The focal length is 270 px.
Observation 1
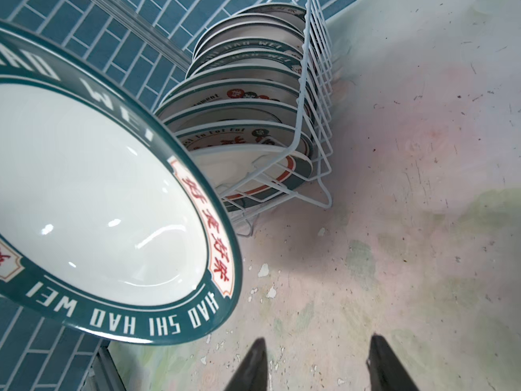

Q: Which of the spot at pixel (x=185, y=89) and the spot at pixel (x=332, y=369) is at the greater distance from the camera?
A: spot at pixel (x=185, y=89)
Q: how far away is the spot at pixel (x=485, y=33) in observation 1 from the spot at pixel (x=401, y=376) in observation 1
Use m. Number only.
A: 0.317
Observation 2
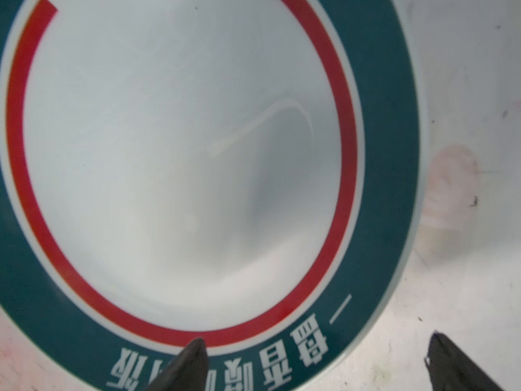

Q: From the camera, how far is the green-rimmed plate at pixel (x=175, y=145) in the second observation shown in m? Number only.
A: 0.134
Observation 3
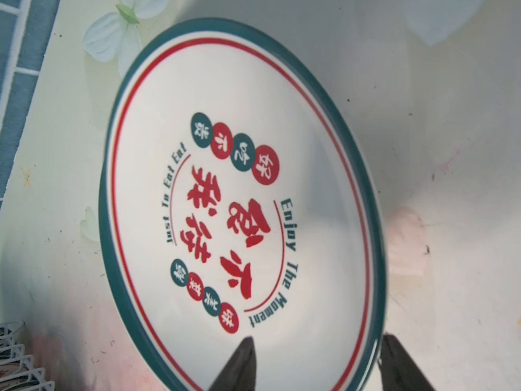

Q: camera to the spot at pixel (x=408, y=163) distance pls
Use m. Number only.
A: 0.120
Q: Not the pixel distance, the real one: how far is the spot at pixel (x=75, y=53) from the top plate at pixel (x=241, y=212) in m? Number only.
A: 0.231
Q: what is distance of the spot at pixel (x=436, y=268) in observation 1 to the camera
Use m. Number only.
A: 0.189
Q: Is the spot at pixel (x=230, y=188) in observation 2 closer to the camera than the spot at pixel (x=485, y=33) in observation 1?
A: yes
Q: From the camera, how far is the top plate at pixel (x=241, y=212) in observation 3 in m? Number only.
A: 0.171
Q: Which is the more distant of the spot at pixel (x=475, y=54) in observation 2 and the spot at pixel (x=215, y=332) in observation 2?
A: spot at pixel (x=215, y=332) in observation 2
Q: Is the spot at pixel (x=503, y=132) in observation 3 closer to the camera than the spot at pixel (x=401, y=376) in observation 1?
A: no
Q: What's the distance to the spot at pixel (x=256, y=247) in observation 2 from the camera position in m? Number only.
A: 0.132
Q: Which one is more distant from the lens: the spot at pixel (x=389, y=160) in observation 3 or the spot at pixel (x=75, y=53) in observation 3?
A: spot at pixel (x=75, y=53) in observation 3
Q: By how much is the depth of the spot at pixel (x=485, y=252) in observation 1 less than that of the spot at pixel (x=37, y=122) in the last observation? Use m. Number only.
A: 0.182
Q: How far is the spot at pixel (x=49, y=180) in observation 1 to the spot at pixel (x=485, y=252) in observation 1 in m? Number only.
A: 0.278
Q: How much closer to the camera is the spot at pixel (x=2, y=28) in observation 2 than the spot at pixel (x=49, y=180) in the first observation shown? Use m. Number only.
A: 0.043
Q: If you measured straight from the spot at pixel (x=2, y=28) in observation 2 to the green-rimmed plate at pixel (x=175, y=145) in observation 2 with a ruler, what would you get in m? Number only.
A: 0.074
